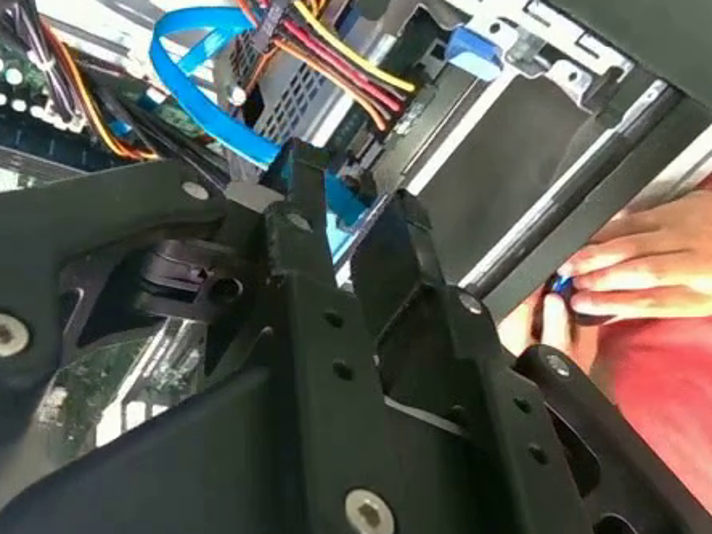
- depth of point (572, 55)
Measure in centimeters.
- about 18.8 cm
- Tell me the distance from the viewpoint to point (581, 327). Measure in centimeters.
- about 54.0 cm
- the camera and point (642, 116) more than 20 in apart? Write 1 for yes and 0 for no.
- 0
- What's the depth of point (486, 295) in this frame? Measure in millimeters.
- about 252 mm
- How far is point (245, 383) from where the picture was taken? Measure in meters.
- about 0.084 m
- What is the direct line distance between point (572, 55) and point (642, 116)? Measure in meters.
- about 0.040 m
